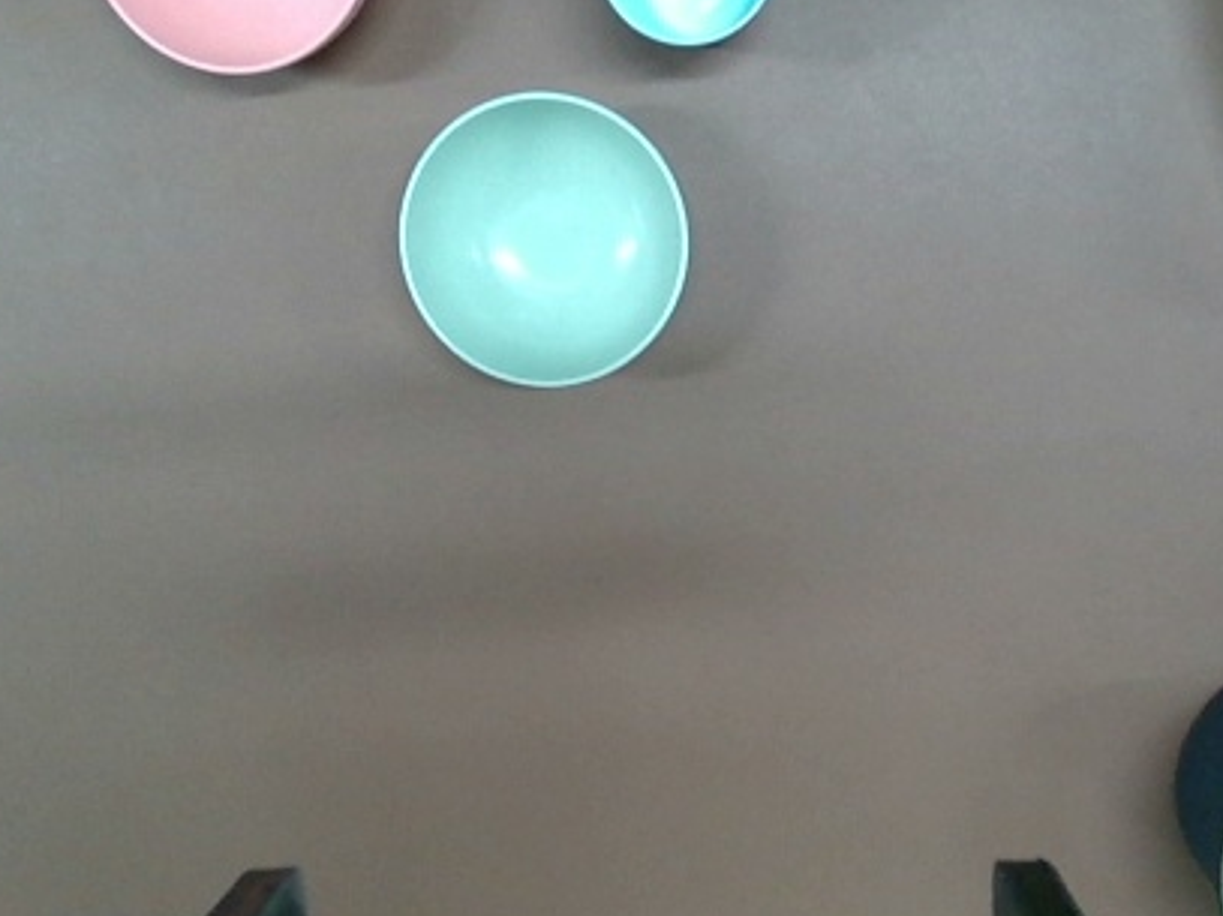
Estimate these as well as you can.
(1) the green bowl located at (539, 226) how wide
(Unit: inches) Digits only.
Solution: 5
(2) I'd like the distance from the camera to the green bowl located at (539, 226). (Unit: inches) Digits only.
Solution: 23
